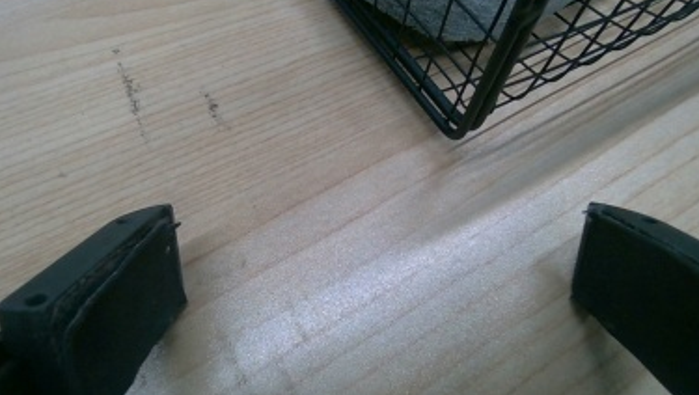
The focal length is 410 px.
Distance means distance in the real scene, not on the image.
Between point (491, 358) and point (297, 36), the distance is 0.114 m.
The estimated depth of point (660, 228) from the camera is 0.072 m.
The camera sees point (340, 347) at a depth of 0.094 m.
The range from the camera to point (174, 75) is 0.130 m.
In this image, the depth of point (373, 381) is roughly 0.091 m.
